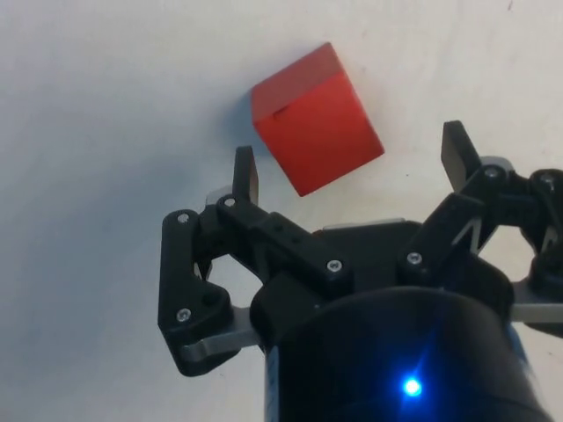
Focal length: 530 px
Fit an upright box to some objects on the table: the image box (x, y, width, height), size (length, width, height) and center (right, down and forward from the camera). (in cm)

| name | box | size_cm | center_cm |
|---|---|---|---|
| red cube | [252, 43, 132, 153] | [5.0, 4.9, 5.1] | [1.7, -5.0, 28.4] |

